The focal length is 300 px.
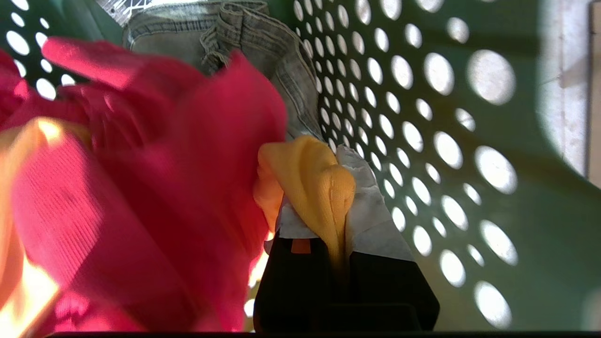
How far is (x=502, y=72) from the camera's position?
105 mm

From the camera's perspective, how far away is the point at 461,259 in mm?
169

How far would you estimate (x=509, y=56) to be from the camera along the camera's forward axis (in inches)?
3.96

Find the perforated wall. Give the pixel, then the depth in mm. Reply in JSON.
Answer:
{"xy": [469, 141], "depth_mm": 133}

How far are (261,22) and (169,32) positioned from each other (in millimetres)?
103

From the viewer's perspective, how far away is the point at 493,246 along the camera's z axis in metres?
0.143

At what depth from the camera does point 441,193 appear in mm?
167

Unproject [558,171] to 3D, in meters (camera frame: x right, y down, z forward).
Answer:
(0.086, 0.001, 0.099)

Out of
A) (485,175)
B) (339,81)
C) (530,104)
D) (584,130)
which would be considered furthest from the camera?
(584,130)

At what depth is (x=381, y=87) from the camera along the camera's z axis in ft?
0.630

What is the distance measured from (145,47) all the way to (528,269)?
36.4cm

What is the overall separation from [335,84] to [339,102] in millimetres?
16

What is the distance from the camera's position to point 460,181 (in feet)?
0.489

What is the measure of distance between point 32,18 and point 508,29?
359 mm

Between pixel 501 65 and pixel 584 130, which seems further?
pixel 584 130

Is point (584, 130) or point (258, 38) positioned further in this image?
point (584, 130)

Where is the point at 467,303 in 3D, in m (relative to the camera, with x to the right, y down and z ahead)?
(0.095, 0.077, 0.170)

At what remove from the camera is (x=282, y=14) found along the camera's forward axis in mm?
309
